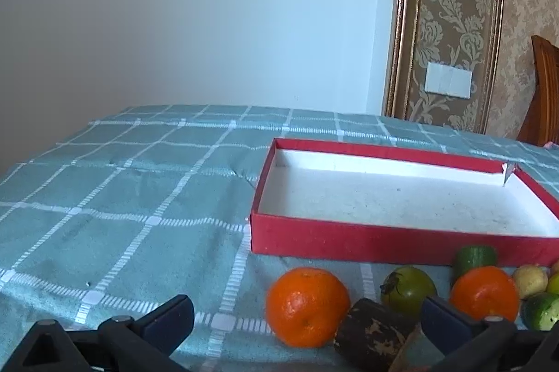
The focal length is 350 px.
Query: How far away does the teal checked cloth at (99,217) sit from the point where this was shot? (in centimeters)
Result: 27.2 centimeters or so.
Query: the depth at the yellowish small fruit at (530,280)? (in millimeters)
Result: Close to 207 millimeters.
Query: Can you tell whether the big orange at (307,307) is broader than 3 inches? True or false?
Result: False.
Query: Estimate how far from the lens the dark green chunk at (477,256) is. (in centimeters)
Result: 20.7 centimeters, roughly.
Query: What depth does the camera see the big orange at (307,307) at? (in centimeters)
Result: It's about 16.0 centimeters away.
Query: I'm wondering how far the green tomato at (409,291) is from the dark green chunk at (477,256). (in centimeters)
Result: Roughly 6.0 centimeters.
